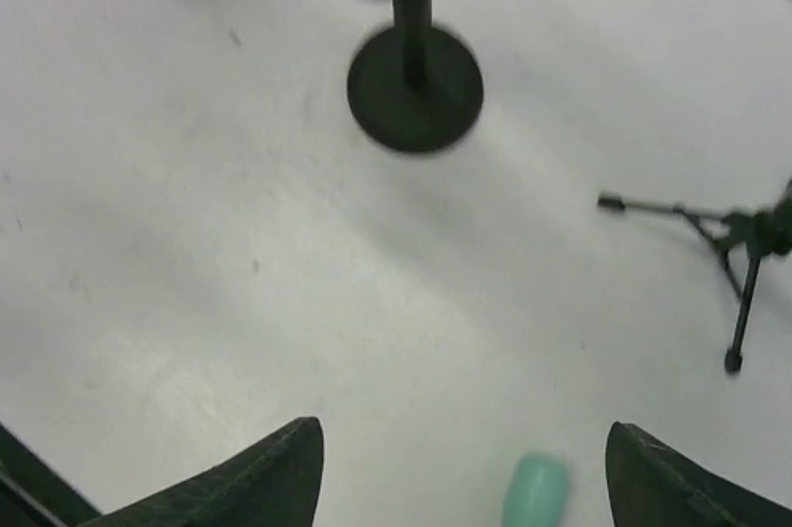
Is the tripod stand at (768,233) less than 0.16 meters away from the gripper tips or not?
no
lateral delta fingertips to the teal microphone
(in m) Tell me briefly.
0.049 meters to the right.
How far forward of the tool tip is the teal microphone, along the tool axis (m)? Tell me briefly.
The teal microphone: 0.143 meters.
